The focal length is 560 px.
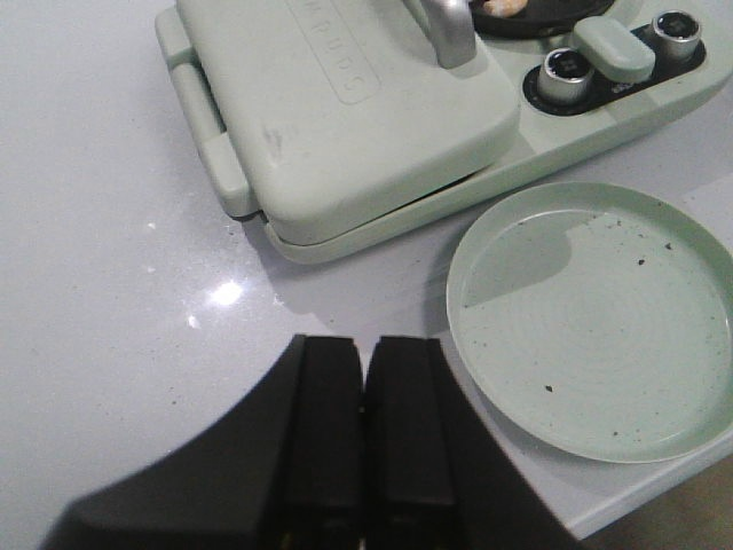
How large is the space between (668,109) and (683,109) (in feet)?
0.056

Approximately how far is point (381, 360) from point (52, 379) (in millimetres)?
341

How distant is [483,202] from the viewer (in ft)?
1.354

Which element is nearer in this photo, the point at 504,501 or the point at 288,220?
the point at 504,501

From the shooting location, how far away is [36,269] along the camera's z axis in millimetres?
411

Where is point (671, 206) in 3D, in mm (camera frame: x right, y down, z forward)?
(204, -29, 379)

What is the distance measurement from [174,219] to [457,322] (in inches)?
8.87

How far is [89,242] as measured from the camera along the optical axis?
0.420m

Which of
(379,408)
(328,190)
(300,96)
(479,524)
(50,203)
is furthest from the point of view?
(50,203)

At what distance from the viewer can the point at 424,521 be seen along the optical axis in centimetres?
7.0

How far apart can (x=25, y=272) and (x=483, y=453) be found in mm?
423

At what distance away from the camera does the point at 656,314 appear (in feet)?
1.176

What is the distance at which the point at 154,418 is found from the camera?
0.351 m

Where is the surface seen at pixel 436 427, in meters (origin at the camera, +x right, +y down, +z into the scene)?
(0.011, 0.027, 0.086)

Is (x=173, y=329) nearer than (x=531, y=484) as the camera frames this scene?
No

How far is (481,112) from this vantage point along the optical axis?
0.322 metres

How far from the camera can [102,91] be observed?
502 millimetres

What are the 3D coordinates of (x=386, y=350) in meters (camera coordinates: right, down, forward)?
(0.004, 0.019, 0.109)

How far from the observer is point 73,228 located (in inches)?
16.84

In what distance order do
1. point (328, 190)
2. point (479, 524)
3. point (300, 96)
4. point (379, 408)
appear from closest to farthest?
point (479, 524)
point (379, 408)
point (328, 190)
point (300, 96)

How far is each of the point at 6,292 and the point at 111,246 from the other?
3.03 inches

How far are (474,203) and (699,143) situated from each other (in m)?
0.189

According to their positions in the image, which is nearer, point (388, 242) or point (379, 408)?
point (379, 408)
